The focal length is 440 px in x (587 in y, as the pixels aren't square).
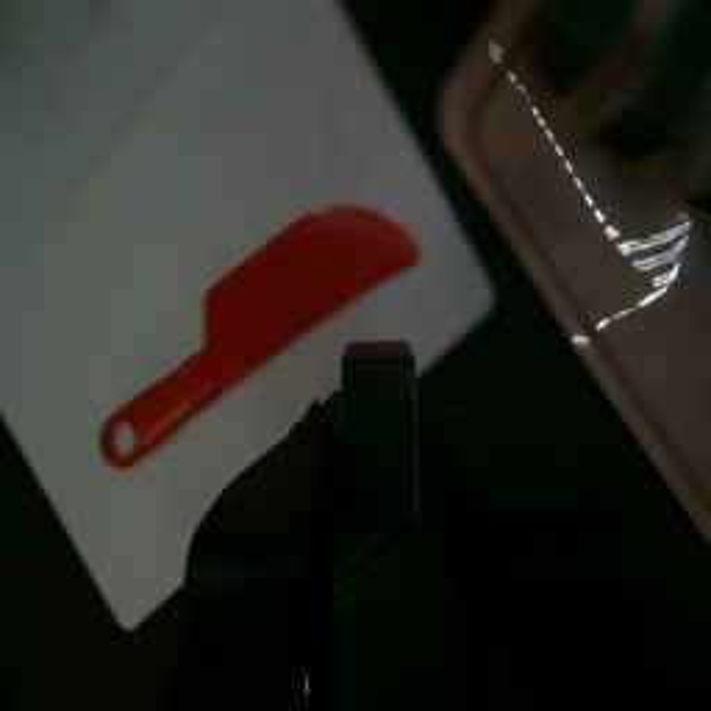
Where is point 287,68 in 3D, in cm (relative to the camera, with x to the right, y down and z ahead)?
(-3.4, -10.5, 21.0)

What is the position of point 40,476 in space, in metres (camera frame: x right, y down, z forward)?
(-0.199, 0.056, 0.269)

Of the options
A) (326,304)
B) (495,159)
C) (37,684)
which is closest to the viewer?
(495,159)

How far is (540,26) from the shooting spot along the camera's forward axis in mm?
186

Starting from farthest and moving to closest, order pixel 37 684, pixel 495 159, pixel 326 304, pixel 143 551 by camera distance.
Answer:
pixel 37 684, pixel 143 551, pixel 326 304, pixel 495 159

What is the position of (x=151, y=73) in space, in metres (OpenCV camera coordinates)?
(-0.107, -0.110, 0.223)

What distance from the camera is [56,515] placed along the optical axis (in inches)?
10.64

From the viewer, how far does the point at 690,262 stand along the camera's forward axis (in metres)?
0.19

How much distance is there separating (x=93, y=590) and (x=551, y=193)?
314 millimetres

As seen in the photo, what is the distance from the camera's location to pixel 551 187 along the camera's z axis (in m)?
0.20

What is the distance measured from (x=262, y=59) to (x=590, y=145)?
156 mm

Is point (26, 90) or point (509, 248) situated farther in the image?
point (26, 90)

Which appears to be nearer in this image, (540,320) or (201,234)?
(540,320)

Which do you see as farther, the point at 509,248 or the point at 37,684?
the point at 37,684

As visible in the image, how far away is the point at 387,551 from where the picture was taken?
0.22m

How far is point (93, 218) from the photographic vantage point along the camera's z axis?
239 mm

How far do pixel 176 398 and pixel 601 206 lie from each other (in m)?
0.23

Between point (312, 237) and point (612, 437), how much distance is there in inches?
6.33

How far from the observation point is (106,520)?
26.3cm

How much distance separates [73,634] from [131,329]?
16.2 centimetres

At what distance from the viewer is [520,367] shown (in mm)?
207

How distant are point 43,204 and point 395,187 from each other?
0.656 ft

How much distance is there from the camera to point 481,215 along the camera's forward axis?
7.95 inches
